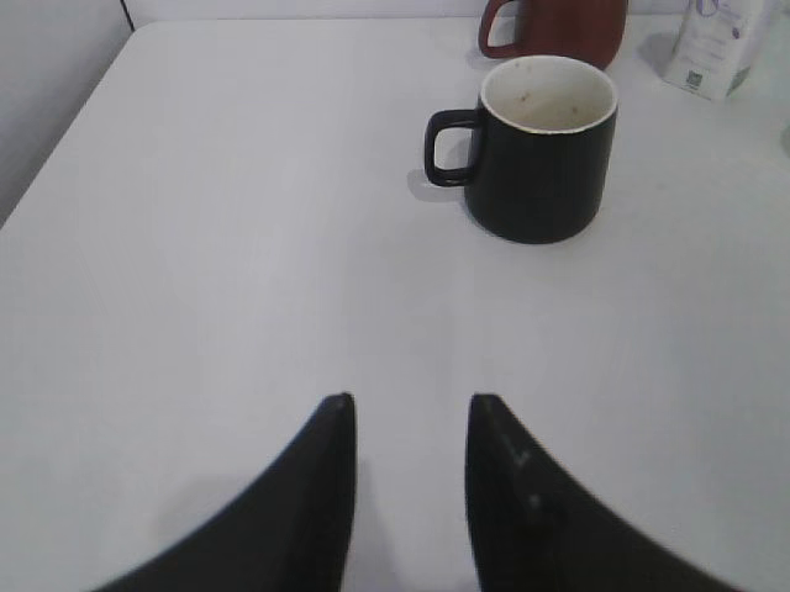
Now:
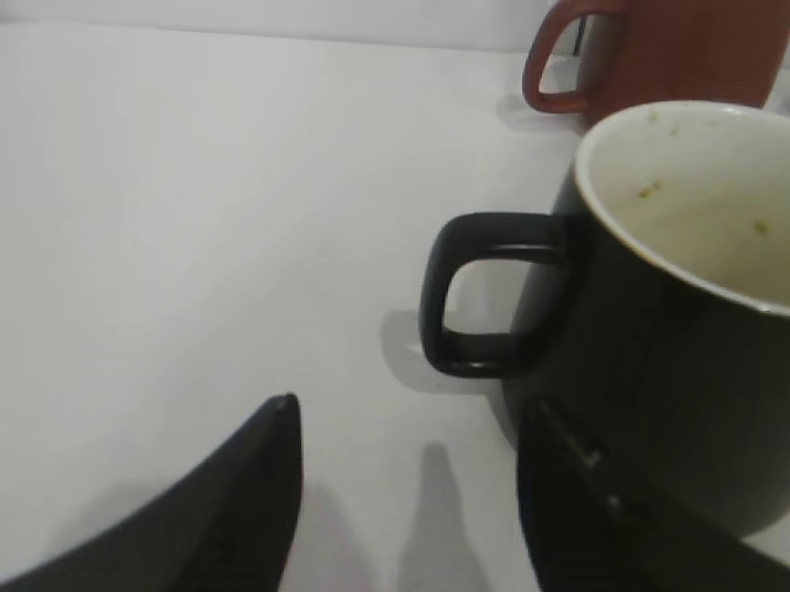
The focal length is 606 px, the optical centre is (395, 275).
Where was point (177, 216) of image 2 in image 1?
[291, 134]
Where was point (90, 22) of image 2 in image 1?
[200, 19]
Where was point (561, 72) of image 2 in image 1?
[507, 30]
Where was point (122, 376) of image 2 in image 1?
[288, 205]
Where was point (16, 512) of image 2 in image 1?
[261, 253]
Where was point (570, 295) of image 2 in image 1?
[481, 140]
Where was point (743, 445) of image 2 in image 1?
[546, 190]
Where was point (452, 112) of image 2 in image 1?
[438, 63]
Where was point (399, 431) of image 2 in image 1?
[418, 218]
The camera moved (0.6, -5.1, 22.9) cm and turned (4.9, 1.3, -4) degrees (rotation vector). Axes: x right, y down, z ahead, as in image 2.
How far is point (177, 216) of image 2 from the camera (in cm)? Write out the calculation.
In image 1: (291, 134)
Lens distortion: small
Without the rotation = (291, 134) rotated by (-4.9, -1.3, 4) degrees = (287, 180)
Parallax in x = 287 - 177 = 110 px
Pixels from centre = 287 - 395 = -108 px
Depth = (focal length · move right - pixels from centre · move ahead) / parallax = (606 · 0.6 - (-108) · 22.9) / 110 = (363.6 - (-2473.2)) / 110 = 2836.8 / 110 = 25.8 cm
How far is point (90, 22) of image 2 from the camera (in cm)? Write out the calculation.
In image 1: (200, 19)
Lens distortion: small
Without the rotation = (200, 19) rotated by (-4.9, -1.3, 4) degrees = (207, 64)
Parallax in x = 207 - 90 = 117 px
Pixels from centre = 207 - 395 = -188 px
Depth = (focal length · move right - pixels from centre · move ahead) / parallax = (606 · 0.6 - (-188) · 22.9) / 117 = (363.6 - (-4305.2)) / 117 = 4668.8 / 117 = 39.9 cm
